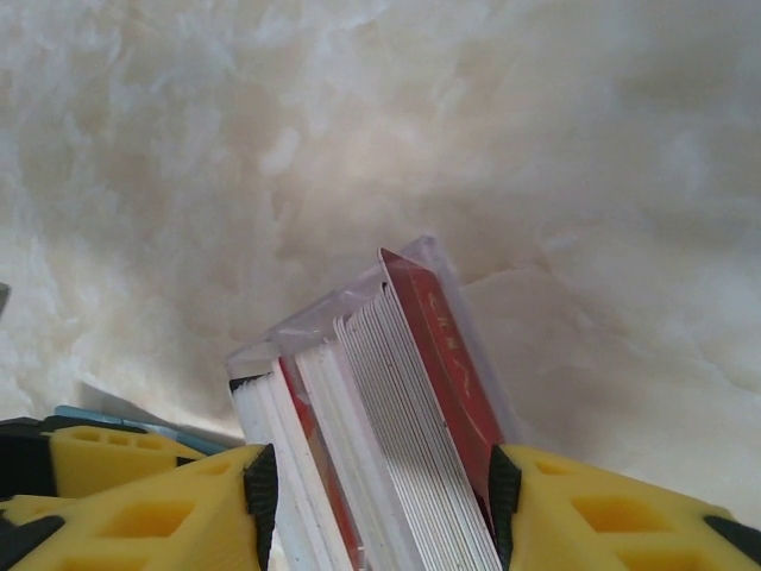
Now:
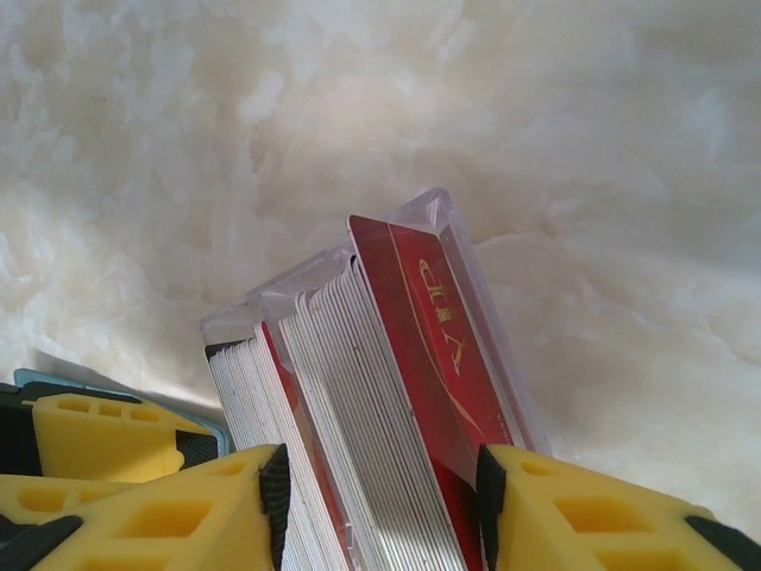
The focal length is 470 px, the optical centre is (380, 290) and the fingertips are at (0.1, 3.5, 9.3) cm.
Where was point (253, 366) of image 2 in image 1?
[272, 398]
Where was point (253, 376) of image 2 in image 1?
[272, 407]
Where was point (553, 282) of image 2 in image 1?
[551, 314]
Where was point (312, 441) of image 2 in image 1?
[326, 467]
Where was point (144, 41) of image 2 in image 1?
[178, 106]
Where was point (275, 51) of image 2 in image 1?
[292, 111]
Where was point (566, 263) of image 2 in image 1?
[562, 296]
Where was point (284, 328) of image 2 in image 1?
[301, 362]
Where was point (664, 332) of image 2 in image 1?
[657, 360]
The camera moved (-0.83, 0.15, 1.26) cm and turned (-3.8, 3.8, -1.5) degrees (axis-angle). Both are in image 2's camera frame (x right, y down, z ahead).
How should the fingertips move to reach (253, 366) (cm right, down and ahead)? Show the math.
Same point in image 1: (272, 398)
Lens distortion: small
Corrected for the turn = (272, 398) rotated by (3.8, -3.8, 1.5) degrees = (238, 364)
Shift in x = 238 - 253 = -15 px
Pixels from centre = 238 - 380 = -142 px
Depth = (focal length * move right - pixels from centre * move ahead) / shift = (470 * (-0.83) - (-142) * 1.26) / (-15) = (-390.1 - (-178.92)) / (-15) = -211.18 / (-15) = 14.1 cm
Right of the camera = (x - centre x) * depth / focal length = (253 - 380) * 14.1 / 470 = -3.8 cm
Down from the camera = (y - centre y) * depth / focal length = (366 - 290) * 14.1 / 470 = 2.3 cm
From the fingertips = (right, down, depth) - fingertips = (-3.8, 2.3, 14.1) - (0.1, 3.5, 9.3) = (-3.9, -1.2, 4.8) cm
Would the fingertips close on that exact spot? no
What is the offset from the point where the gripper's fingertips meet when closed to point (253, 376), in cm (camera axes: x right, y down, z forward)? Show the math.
Same point in image 1: (272, 407)
Lens distortion: small
Corrected for the turn = (272, 407) rotated by (3.8, -3.8, 1.5) degrees = (238, 373)
Shift in x = 238 - 253 = -15 px
Pixels from centre = 238 - 380 = -142 px
Depth = (focal length * move right - pixels from centre * move ahead) / shift = (470 * (-0.83) - (-142) * 1.26) / (-15) = (-390.1 - (-178.92)) / (-15) = -211.18 / (-15) = 14.1 cm
Right of the camera = (x - centre x) * depth / focal length = (253 - 380) * 14.1 / 470 = -3.8 cm
Down from the camera = (y - centre y) * depth / focal length = (376 - 290) * 14.1 / 470 = 2.6 cm
From the fingertips = (right, down, depth) - fingertips = (-3.8, 2.6, 14.1) - (0.1, 3.5, 9.3) = (-3.9, -0.9, 4.8) cm
Would the fingertips close on that exact spot? no
